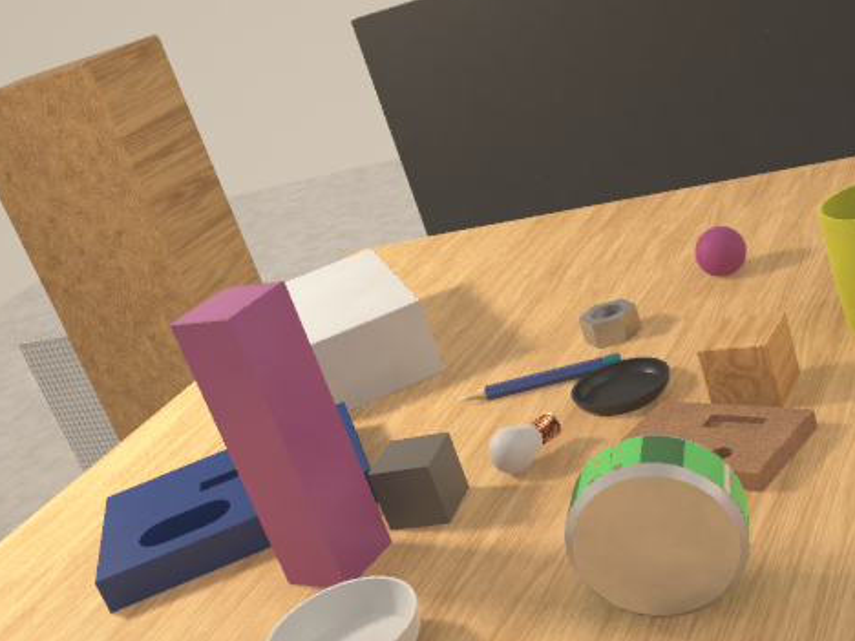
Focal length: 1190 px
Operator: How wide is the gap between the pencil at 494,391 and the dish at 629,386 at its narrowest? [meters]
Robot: 0.009
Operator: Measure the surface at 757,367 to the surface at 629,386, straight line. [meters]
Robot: 0.117
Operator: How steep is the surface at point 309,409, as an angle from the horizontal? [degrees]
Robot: 90
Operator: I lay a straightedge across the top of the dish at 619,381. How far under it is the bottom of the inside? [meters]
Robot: 0.008
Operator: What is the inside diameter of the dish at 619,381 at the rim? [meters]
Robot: 0.063
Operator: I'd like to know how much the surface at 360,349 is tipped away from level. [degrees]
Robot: 90
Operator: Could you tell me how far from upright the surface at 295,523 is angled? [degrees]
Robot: 0
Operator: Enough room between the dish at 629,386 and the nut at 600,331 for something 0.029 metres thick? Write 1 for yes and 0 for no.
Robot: 1
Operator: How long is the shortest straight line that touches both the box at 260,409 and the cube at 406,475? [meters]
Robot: 0.012
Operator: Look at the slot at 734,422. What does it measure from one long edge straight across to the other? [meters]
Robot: 0.014
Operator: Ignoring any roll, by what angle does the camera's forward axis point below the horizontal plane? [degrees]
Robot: 18
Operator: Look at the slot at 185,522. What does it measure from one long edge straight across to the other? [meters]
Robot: 0.036
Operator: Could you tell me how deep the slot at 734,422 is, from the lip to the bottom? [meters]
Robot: 0.004
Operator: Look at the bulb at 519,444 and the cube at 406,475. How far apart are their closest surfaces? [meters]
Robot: 0.018
